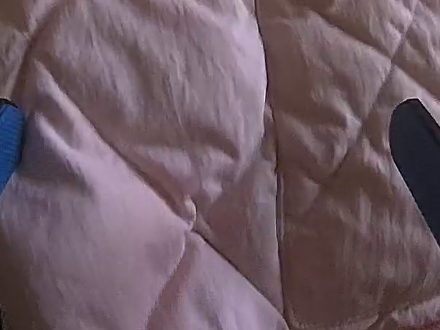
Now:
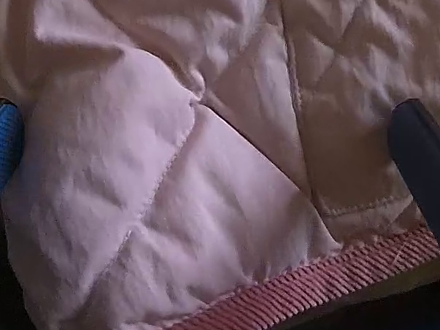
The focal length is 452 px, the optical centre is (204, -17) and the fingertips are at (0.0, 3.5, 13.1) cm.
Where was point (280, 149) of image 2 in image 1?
[261, 274]
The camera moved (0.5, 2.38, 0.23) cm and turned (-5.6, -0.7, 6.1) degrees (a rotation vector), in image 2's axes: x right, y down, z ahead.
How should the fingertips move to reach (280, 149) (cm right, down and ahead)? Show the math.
Same point in image 1: (261, 274)
Lens distortion: too large to triangulate
Estimated depth ≈ 10.3 cm
Right of the camera ≈ 1.8 cm
Down from the camera ≈ 4.0 cm
Offset = (right, down, depth) - fingertips = (1.8, 4.0, 10.3) - (0.0, 3.5, 13.1) = (1.8, 0.5, -2.8) cm
Between the fingers? maybe
